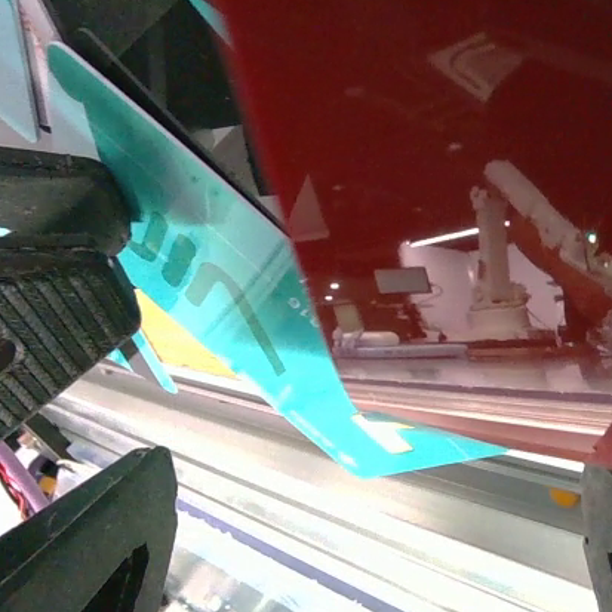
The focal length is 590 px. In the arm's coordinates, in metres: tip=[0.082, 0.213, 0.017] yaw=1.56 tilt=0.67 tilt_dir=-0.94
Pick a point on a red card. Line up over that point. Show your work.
Red card: pixel (498, 142)
Spot straight below the gripper: (410, 429)
Error right in the image ≈ 0.006 m
Error up in the image ≈ 0.063 m
Image right, in the arm's axes = (cos(yaw), sin(yaw)) = (cos(1.56), sin(1.56)) = (0.011, 1.000)
Image up, in the arm's axes = (-sin(yaw), cos(yaw)) = (-1.000, 0.011)
Move = error right * image right + error up * image up = 0.006 * (0.011, 1.000) + 0.063 * (-1.000, 0.011) = (-0.063, 0.007) m
New position = tip + move = (0.082, 0.213) + (-0.063, 0.007) = (0.019, 0.220) m
Length of the move = sqrt((-0.063)^2 + 0.007^2) = 0.063 m
Already lined up (within 0.02 m)? 0.063 >= 0.02, so no
